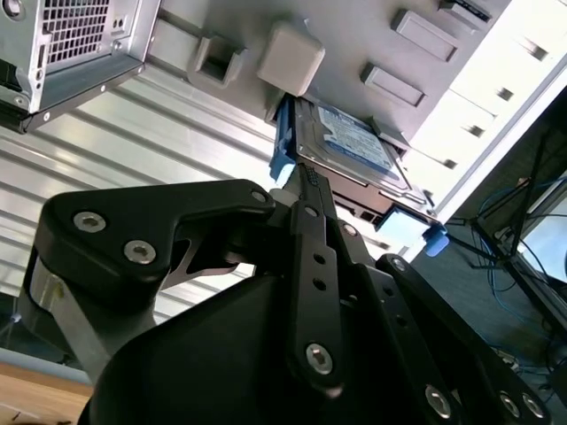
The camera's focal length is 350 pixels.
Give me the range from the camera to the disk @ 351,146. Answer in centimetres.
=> I'd estimate 24.5 centimetres.
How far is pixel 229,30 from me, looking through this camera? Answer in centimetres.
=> Pixel 229,30 sits about 29.5 centimetres away.
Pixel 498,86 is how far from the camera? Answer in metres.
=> Close to 0.320 metres.
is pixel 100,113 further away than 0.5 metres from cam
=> nope
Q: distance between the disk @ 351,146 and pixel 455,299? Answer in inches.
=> It comes to 62.5 inches.
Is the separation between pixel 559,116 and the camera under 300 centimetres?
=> yep
